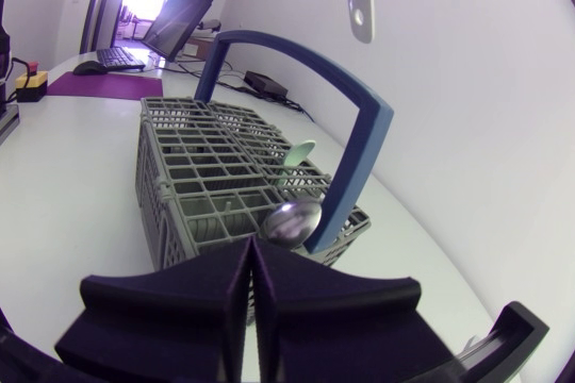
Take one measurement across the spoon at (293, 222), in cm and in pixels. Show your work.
Physical span ~ 2.1 cm
Edges: (277, 206), (308, 237)
Apparent span = sqrt((308 - 277)**2 + (237 - 206)**2) = 44 px
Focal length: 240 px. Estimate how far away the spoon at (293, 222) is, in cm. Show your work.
Depth = focal length * physical span / apparent span = 240 * 2.1 / 44 = 11.5 cm
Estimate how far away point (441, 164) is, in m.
0.465
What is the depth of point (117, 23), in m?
3.134
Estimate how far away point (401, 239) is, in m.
0.409
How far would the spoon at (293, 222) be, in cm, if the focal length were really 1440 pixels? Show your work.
Depth = focal length * physical span / apparent span = 1440 * 2.1 / 44 = 68.7 cm
